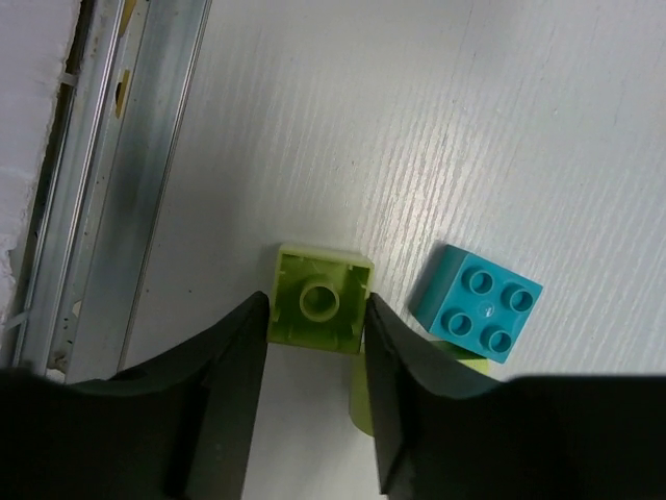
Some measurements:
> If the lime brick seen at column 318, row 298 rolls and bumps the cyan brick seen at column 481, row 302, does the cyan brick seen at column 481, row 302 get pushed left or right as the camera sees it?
Right.
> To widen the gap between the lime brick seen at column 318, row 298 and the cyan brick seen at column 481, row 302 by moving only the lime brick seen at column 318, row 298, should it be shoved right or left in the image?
Left.
